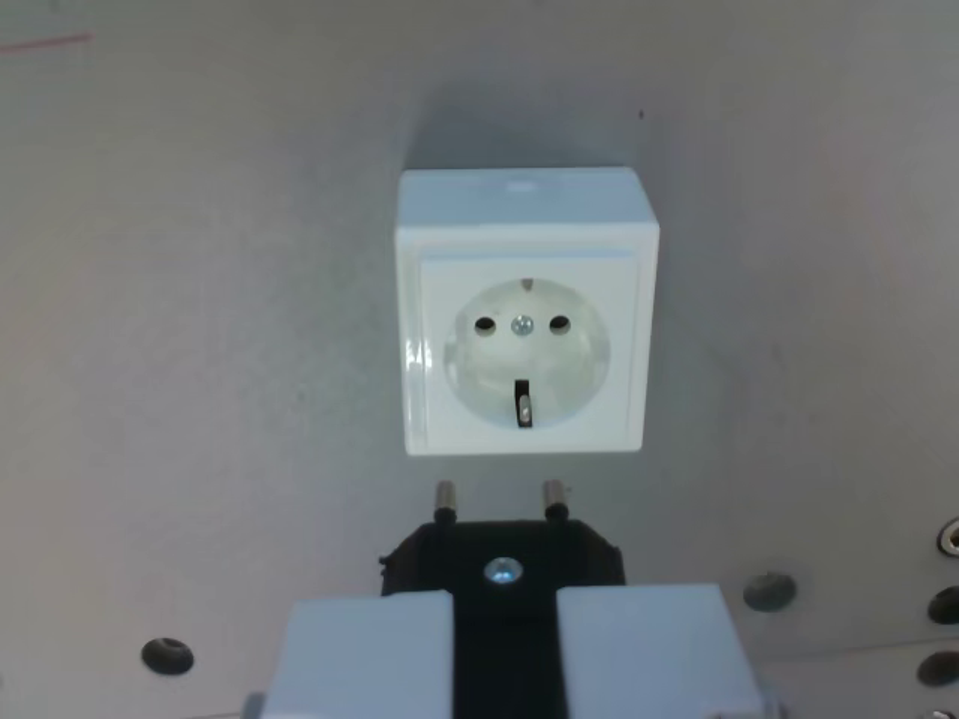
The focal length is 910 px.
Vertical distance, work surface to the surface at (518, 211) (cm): 3.6
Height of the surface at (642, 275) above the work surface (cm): 4.9
